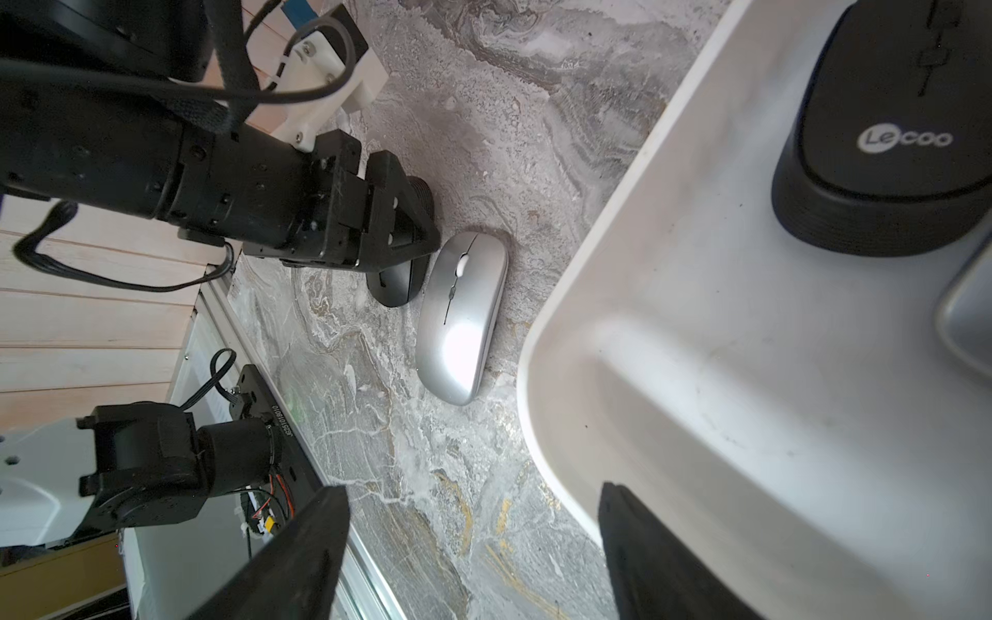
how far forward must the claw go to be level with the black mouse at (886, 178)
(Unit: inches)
Approximately 2.4 in.
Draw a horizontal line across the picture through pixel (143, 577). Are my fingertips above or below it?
In the picture, the fingertips are above pixel (143, 577).
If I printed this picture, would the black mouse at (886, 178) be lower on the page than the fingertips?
No.
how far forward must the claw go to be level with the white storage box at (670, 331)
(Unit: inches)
Approximately 3.4 in.
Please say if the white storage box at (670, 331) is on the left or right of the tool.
Right!
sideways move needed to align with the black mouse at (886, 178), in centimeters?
13.7 cm right to line up with the black mouse at (886, 178).
